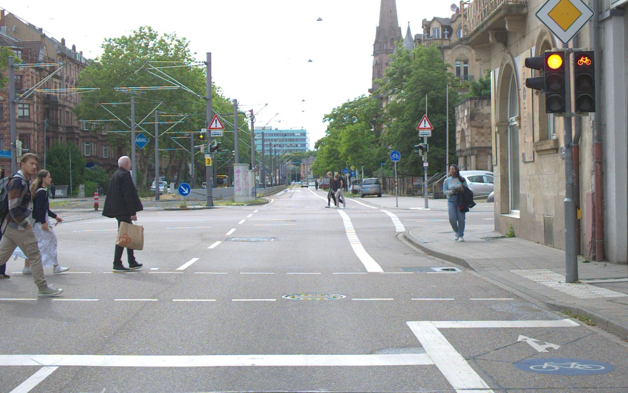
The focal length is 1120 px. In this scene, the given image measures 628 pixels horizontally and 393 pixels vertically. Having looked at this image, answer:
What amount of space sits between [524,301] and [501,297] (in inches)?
17.5

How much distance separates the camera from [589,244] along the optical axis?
18.4 meters

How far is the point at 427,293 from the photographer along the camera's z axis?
1405 cm

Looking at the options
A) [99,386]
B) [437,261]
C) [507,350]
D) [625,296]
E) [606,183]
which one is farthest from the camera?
[437,261]

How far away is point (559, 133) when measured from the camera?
21498 millimetres

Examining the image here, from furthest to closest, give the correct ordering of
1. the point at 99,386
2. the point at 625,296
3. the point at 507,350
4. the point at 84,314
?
the point at 625,296 → the point at 84,314 → the point at 507,350 → the point at 99,386

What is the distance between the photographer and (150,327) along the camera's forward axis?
429 inches

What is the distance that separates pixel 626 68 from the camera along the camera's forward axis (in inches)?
672

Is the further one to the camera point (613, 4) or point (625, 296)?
point (613, 4)

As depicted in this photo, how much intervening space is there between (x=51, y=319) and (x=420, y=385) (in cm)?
493

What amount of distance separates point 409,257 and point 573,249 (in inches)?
134

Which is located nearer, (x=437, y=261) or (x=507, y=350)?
(x=507, y=350)

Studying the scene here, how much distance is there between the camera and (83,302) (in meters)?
12.8

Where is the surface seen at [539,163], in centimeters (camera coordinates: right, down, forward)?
(457, -58, 2252)

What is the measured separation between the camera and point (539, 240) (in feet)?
73.7

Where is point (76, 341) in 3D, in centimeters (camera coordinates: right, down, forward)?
(-208, 130, 988)

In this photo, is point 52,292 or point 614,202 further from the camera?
point 614,202

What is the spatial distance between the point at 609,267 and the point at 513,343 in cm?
779

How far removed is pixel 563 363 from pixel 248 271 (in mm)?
9273

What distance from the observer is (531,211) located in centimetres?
2338

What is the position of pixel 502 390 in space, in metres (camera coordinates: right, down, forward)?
(1.32, 1.36, 7.75)

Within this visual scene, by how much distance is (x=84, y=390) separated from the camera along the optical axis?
307 inches

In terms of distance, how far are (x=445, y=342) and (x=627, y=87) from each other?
8.58 metres
